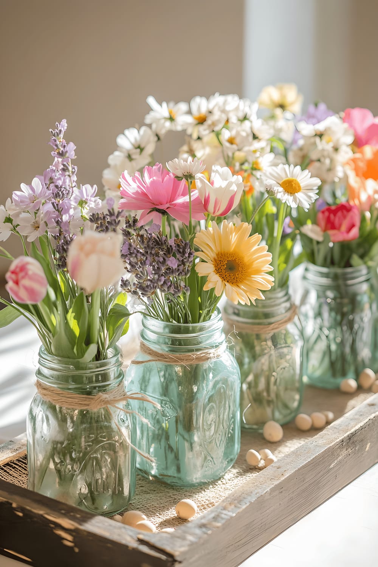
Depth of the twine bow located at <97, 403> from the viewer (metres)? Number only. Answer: 0.744
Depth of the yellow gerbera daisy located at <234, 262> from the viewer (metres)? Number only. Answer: 0.762
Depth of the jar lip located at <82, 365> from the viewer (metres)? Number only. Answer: 0.747
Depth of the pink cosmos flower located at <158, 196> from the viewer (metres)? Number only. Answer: 0.752
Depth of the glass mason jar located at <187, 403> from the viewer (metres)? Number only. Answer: 0.814
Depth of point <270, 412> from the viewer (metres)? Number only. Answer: 0.966
